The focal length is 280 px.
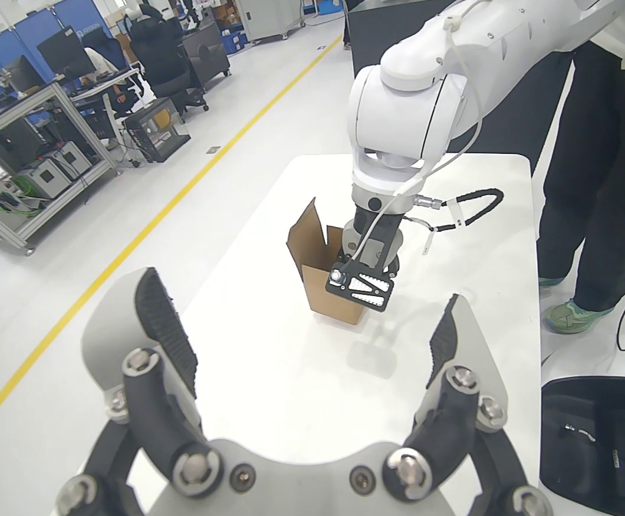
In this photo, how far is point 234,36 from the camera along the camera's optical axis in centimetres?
522.4

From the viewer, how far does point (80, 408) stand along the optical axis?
1180 mm

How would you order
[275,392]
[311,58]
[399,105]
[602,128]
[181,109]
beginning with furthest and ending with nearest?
[311,58], [181,109], [602,128], [275,392], [399,105]

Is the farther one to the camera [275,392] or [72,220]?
[72,220]

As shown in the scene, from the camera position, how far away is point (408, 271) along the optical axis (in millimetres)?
506

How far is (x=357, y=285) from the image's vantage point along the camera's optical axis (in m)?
0.296

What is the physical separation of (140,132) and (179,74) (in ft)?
4.615

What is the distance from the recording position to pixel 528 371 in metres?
0.357

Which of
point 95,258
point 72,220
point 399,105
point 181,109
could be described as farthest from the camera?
point 181,109

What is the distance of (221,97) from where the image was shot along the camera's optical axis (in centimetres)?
373.6

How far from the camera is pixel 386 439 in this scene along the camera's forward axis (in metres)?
0.340

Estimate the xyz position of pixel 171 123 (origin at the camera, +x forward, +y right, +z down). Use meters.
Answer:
(2.879, -1.434, -1.373)

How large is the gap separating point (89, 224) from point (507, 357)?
292.4 cm

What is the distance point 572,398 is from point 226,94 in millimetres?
4356

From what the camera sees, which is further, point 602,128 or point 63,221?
point 63,221

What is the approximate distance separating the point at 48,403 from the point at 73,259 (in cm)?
116.7

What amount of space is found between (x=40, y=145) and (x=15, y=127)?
0.812 feet

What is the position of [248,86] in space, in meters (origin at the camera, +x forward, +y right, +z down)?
(3.763, -0.836, -2.237)

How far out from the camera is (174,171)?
8.406 ft

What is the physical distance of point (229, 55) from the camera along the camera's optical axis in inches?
210.46

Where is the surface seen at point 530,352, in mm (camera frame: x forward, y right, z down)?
(372, 297, 127)

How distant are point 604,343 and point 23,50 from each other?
23.394 feet

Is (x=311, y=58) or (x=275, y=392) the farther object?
(x=311, y=58)
